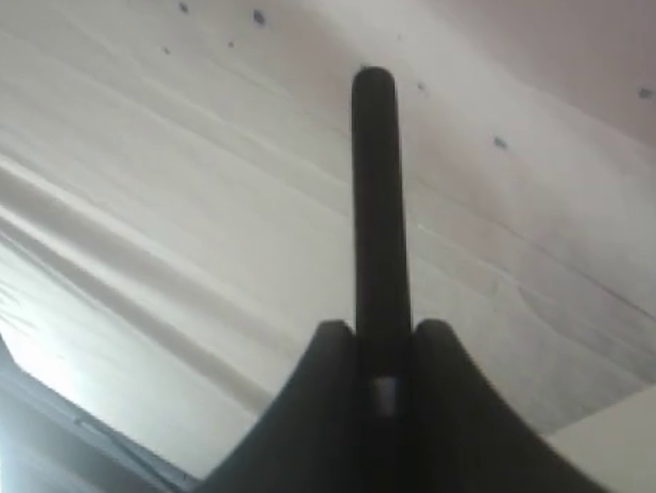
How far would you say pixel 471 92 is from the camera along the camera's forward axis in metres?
0.43

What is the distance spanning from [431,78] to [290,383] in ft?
1.23

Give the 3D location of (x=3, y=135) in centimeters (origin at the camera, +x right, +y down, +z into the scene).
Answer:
(-39.5, -13.6, 88.8)

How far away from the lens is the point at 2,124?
85.8 cm

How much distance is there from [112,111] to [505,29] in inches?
17.26

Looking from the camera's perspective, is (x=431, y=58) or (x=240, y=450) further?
(x=431, y=58)

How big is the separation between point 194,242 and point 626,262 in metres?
0.52

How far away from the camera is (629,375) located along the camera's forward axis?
0.59 m

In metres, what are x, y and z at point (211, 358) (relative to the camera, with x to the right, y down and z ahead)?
(-0.190, 0.182, 1.199)

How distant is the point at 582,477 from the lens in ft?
0.24

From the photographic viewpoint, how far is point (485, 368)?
2.363ft

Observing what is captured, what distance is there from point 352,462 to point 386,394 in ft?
0.04

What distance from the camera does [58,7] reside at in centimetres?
59.6

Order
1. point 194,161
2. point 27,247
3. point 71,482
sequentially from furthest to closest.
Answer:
point 71,482 > point 27,247 > point 194,161

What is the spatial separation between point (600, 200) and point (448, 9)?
0.523 feet

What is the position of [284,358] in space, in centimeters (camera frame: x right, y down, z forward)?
(-5.9, 15.5, 101.4)

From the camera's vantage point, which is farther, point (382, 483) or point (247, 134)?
point (247, 134)

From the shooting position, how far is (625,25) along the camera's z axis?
339mm

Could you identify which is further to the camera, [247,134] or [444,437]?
[247,134]

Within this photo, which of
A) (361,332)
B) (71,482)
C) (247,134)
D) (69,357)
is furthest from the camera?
(71,482)

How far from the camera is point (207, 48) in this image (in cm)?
53.9

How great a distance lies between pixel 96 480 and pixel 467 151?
2819 mm

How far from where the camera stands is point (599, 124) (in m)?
0.40
